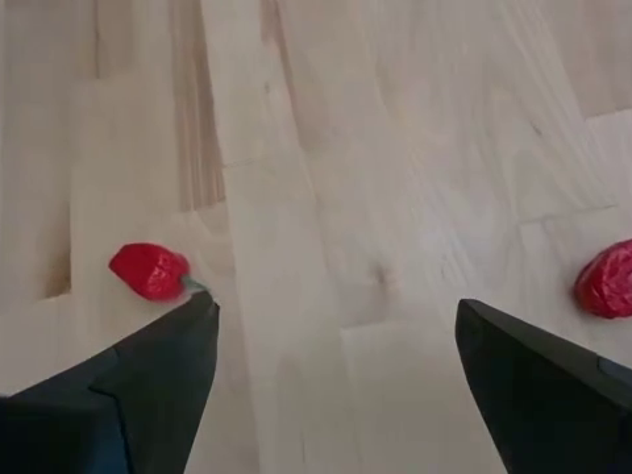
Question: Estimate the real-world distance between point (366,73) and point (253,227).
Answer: about 0.105 meters

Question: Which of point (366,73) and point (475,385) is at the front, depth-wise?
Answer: point (475,385)

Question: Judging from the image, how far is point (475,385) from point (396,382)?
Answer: about 0.102 meters

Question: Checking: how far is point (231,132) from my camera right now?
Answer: about 0.239 meters

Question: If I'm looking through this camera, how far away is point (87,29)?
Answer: about 0.273 meters

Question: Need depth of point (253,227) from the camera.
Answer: about 0.223 meters

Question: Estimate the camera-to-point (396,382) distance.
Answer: about 0.194 meters

